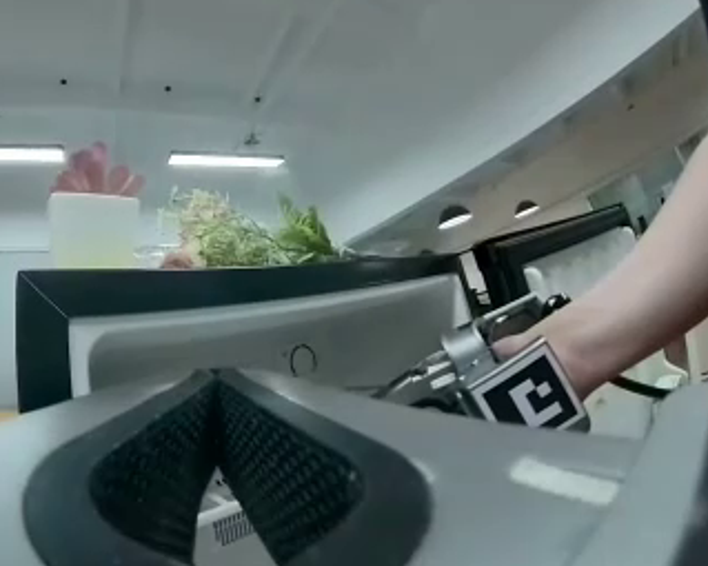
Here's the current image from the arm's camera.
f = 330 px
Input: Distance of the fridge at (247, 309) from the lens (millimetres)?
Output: 179 millimetres
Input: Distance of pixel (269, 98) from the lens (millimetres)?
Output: 3539 millimetres
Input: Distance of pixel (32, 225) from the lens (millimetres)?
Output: 2618 millimetres
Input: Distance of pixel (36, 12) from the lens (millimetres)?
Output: 1271 millimetres
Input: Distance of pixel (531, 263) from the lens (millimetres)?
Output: 398 millimetres
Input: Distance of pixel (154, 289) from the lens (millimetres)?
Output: 138 millimetres
